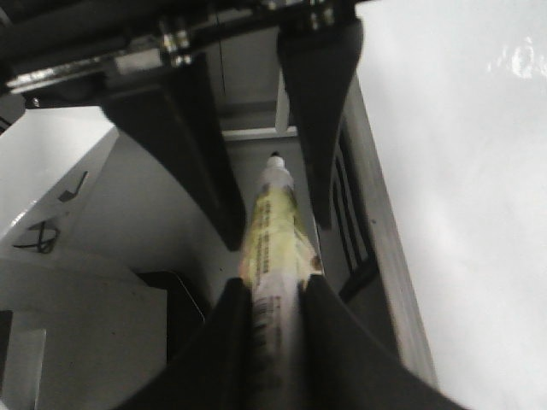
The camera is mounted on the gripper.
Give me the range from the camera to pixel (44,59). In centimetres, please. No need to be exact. Approximately 12 centimetres.
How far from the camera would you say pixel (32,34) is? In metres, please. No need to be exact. Approximately 0.12 metres.
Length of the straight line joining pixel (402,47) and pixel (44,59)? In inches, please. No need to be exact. Approximately 11 inches.
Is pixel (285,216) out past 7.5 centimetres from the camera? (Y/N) Y.
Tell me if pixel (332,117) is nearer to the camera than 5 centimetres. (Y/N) N.
